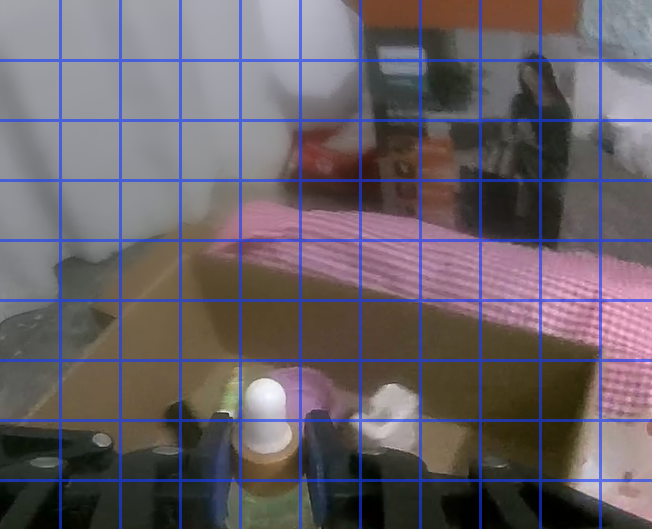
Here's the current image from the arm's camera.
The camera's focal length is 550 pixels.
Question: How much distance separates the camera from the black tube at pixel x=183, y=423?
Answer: ~0.399 metres

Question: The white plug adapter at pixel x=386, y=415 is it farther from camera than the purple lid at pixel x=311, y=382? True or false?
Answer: False

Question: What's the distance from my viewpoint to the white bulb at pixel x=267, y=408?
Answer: ~0.118 metres

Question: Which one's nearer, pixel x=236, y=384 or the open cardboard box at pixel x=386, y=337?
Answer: The open cardboard box at pixel x=386, y=337

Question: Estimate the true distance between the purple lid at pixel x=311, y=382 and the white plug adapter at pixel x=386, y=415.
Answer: ~0.082 metres

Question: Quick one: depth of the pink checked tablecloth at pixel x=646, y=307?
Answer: ~0.434 metres

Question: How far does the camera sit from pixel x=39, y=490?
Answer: ~0.072 metres

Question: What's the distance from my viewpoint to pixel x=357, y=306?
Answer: ~0.363 metres

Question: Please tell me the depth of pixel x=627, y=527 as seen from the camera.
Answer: ~0.065 metres

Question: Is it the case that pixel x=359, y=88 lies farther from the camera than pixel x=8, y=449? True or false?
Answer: True

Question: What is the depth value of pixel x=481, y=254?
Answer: ~0.502 metres

